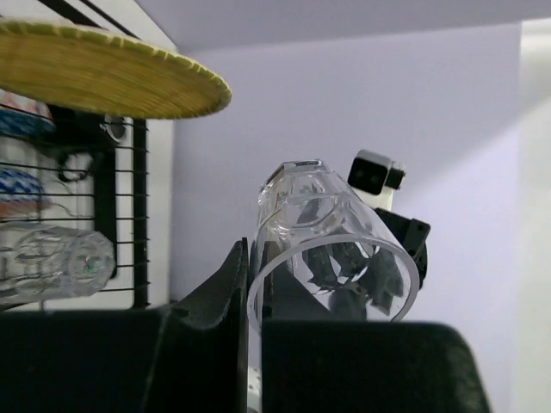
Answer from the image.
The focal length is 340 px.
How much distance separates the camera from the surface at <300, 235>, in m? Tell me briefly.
The estimated depth of the surface at <300, 235> from the camera is 0.117 m.
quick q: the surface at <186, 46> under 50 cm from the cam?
no
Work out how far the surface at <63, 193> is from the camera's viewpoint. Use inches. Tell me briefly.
The camera is separated from the surface at <63, 193> by 21.3 in.
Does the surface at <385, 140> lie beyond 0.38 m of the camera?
yes
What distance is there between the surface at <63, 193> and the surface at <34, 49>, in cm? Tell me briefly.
The surface at <34, 49> lies at a distance from the surface at <63, 193> of about 39.4 cm.
